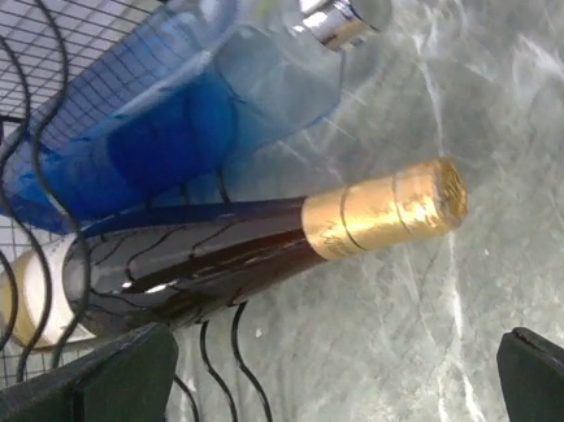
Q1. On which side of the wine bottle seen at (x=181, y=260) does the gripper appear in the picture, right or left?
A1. Right.

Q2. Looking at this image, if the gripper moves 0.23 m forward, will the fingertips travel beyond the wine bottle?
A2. Yes.

